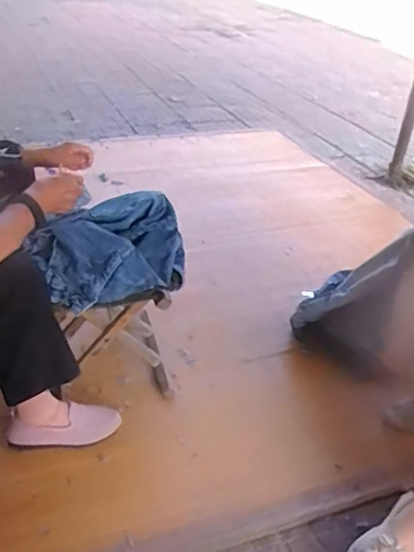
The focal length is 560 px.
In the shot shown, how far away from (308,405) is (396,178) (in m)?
1.358

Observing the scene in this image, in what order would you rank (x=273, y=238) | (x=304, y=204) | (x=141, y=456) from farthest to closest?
(x=304, y=204), (x=273, y=238), (x=141, y=456)

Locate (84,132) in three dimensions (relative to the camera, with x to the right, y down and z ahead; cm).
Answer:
(-60.5, -70.8, 273.1)

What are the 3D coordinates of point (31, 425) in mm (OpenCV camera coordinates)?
(-341, 291, 1083)

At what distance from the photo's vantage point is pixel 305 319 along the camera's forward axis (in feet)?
4.513

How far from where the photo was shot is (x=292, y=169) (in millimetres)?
2460

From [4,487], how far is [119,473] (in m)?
0.211

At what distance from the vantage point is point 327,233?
79.23 inches

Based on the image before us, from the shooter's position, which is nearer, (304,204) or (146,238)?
(146,238)

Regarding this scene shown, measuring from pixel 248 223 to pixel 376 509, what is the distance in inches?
45.19

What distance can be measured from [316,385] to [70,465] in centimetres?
58.4

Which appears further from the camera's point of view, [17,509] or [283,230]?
[283,230]

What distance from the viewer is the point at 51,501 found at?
1.015 m

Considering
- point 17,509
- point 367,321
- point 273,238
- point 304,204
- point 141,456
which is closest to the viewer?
point 17,509

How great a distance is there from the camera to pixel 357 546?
3.040ft

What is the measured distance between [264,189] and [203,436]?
133.4 centimetres

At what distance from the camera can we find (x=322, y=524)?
3.323 ft

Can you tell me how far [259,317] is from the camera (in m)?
1.539

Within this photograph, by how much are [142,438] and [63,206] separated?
50.2 cm

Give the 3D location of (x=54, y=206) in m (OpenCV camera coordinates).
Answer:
(-0.278, -0.128, 1.016)

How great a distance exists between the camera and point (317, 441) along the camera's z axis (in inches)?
46.40

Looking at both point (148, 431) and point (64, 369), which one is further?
point (148, 431)

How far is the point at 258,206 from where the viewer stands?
7.057 ft
